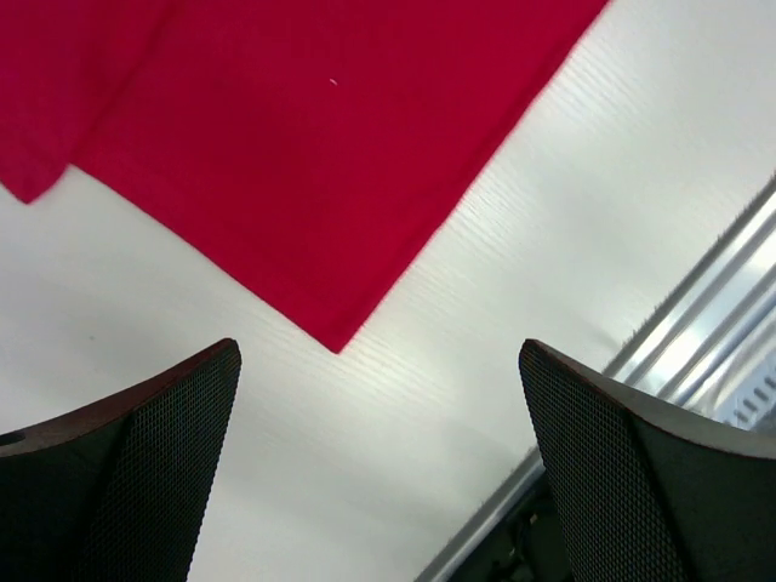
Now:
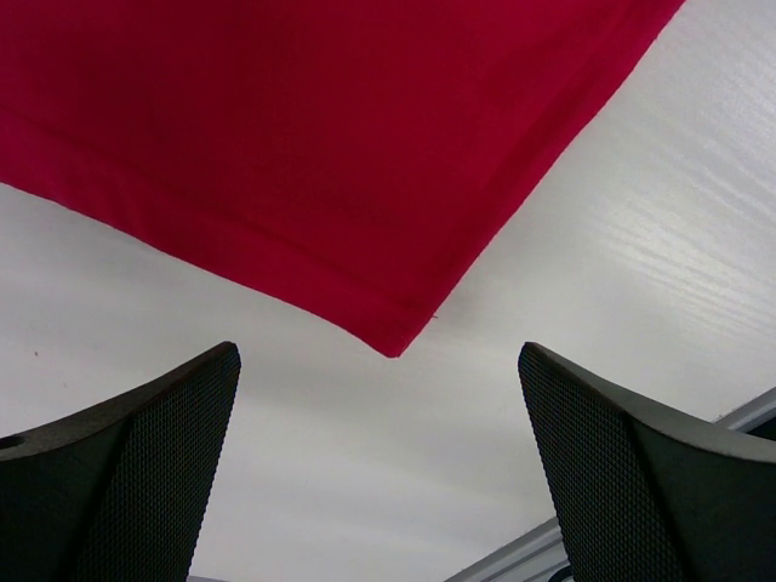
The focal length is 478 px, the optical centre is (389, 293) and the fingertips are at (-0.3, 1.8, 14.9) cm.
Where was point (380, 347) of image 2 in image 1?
[330, 343]
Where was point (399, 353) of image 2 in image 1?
[341, 350]
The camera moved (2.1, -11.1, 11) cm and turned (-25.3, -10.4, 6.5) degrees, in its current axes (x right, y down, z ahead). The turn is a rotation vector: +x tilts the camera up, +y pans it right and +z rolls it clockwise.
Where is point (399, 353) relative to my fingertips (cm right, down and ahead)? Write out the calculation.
In image 1: (341, 350)
Lens distortion: small
Without the rotation = (341, 350) rotated by (25.3, 10.4, -6.5) degrees = (424, 133)
Parallax in y = 133 - 353 = -220 px
Pixels from centre = 133 - 293 = -160 px
Depth = (focal length * move down - pixels from centre * move ahead) / parallax = (478 * (-11.1) - (-160) * 11) / (-220) = (-5305.8 - (-1760)) / (-220) = -3545.8 / (-220) = 16.1 cm
Right of the camera = (x - centre x) * depth / focal length = (399 - 389) * 16.1 / 478 = 0.3 cm
Down from the camera = (y - centre y) * depth / focal length = (353 - 293) * 16.1 / 478 = 2.0 cm
From the fingertips = (right, down, depth) - fingertips = (0.3, 2.0, 16.1) - (-0.3, 1.8, 14.9) = (0.6, 0.2, 1.2) cm
Would the fingertips close on that exact spot? maybe
